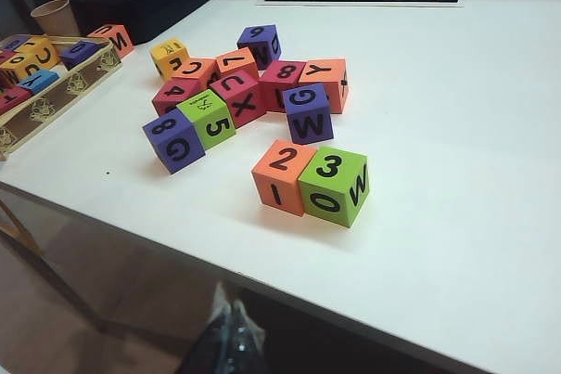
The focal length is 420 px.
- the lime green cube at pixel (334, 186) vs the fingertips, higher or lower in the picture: higher
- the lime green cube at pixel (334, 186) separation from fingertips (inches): 11.7
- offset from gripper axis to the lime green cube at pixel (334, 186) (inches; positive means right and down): 2.5, 5.8
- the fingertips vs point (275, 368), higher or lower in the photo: higher
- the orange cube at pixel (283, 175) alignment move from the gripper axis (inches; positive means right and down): 0.6, 6.0
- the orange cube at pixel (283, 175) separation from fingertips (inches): 12.3
